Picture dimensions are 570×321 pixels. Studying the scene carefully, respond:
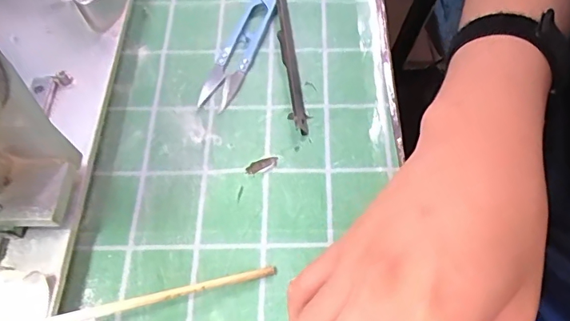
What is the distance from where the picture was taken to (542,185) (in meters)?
0.196

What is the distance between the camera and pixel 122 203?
0.291 metres

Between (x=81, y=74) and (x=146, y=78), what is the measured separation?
0.132 ft

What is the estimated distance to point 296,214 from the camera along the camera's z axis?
27.6cm

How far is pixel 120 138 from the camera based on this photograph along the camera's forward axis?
313 mm

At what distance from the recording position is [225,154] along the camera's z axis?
0.298 meters

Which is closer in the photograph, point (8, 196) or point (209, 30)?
point (8, 196)

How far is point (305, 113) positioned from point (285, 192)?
0.189 ft

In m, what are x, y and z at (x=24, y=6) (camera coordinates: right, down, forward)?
(-0.193, -0.115, 0.360)

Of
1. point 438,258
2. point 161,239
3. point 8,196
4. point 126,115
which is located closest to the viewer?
point 438,258

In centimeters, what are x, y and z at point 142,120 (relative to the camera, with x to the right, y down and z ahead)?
(-9.4, -2.7, 31.6)

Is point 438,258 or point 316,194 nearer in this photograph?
point 438,258

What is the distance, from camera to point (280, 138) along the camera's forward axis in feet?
0.984

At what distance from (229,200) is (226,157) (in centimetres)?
2.9

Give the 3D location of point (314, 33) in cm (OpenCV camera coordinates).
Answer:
(2.2, -9.4, 34.1)

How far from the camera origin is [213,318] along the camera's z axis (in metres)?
0.255

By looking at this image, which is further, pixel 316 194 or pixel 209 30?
pixel 209 30

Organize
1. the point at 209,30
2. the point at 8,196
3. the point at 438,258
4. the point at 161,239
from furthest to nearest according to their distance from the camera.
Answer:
1. the point at 209,30
2. the point at 161,239
3. the point at 8,196
4. the point at 438,258

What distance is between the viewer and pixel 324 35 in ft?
1.093

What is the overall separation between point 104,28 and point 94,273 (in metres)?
0.164

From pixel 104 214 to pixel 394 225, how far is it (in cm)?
17.9

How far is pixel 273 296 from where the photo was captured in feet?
0.840
